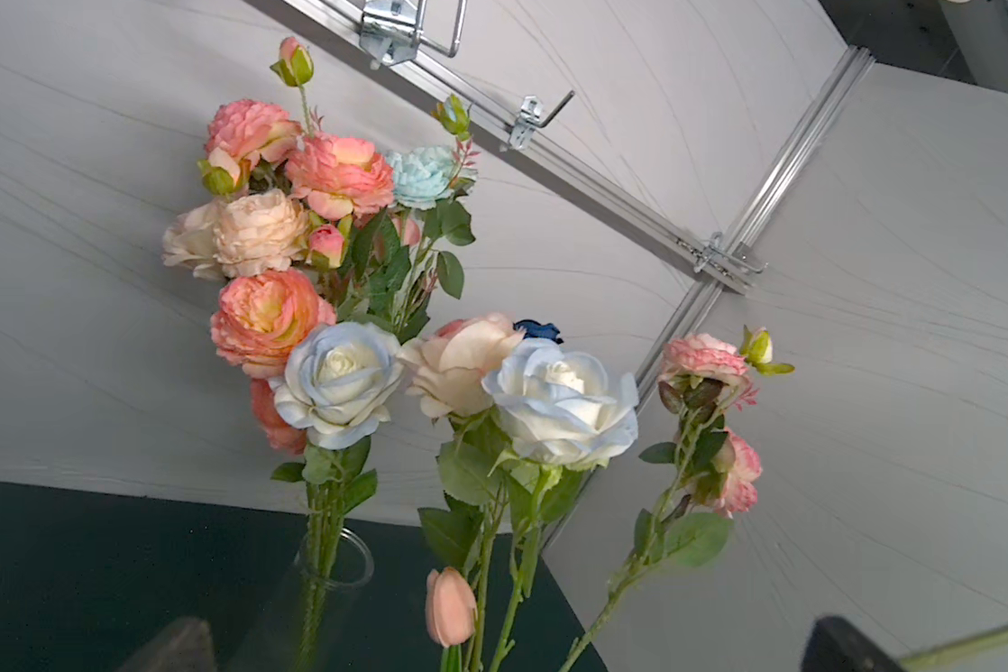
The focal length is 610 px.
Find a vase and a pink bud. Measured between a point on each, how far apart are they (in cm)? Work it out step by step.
Vase: at (272, 668), depth ~ 51.4 cm
Pink bud: at (446, 586), depth ~ 40.2 cm
Offset across the image ~ 19.4 cm
Depth offset = 51.4 - 40.2 = 11.2 cm
Total distance = sqrt(offset across the image**2 + depth offset**2) = sqrt(19.4**2 + 11.2**2) = 22.4 cm
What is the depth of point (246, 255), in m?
0.399
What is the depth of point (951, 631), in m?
0.665
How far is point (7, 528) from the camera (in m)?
0.594
